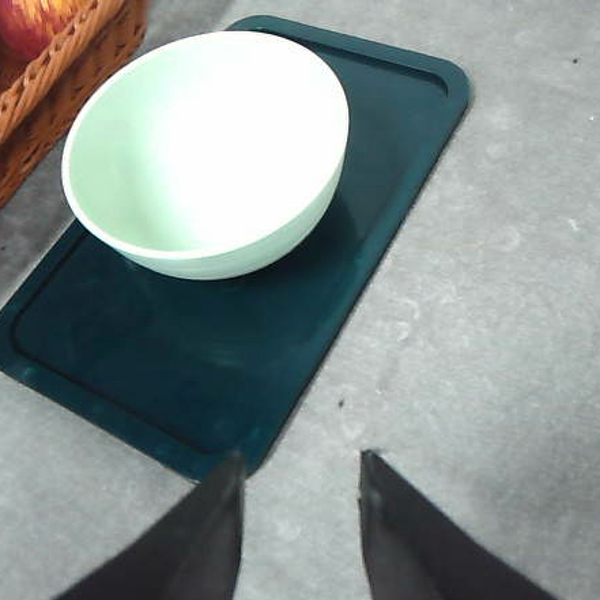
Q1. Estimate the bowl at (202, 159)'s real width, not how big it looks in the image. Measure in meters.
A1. I'd estimate 0.125m.

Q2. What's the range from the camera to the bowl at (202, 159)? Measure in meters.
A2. Depth: 0.330m.

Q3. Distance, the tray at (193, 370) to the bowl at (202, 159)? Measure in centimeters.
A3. It comes to 11.6cm.

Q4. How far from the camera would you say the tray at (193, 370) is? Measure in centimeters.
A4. The depth is 29.5cm.

